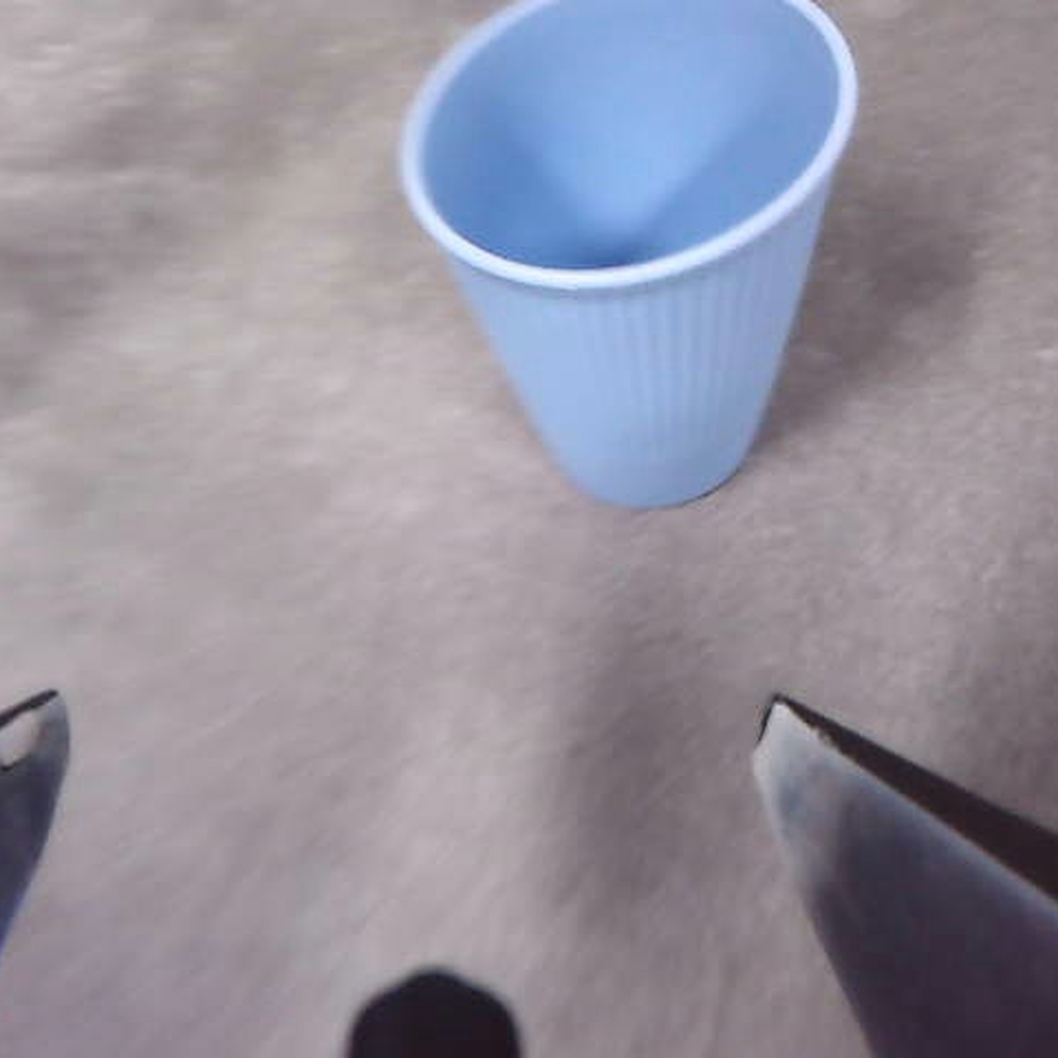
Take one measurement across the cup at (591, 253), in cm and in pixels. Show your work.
Real size ~ 6.9 cm
Edge pixels: (444, 253), (812, 253)
Apparent size = 812 - 444 = 368 px
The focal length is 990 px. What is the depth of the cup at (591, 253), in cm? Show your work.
Distance from the camera = focal length * real size / apparent size = 990 * 6.9 / 368 = 18.6 cm
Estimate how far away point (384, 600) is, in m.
0.27
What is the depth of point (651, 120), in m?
0.21
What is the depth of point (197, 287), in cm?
34.8
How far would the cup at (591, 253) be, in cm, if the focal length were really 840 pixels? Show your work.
Distance from the camera = focal length * real size / apparent size = 840 * 6.9 / 368 = 15.8 cm
